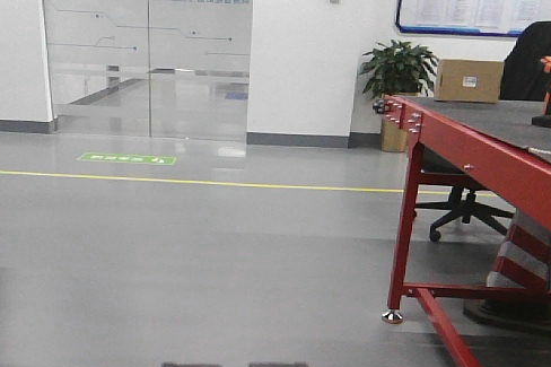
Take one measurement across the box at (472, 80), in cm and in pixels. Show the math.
Actual size ≈ 23.5 cm
Opposite edges: (436, 79), (499, 82)
Size in pixels = √((499 − 436)² + (82 − 79)²) = 63 px
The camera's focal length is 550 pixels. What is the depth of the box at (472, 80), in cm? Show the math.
Distance = focal length × actual size / size in pixels = 550 × 23.5 / 63 = 205.2 cm
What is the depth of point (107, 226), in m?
2.949
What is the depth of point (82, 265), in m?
2.464
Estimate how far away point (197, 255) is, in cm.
262.7
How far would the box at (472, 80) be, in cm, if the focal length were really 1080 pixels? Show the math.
Distance = focal length × actual size / size in pixels = 1080 × 23.5 / 63 = 402.9 cm
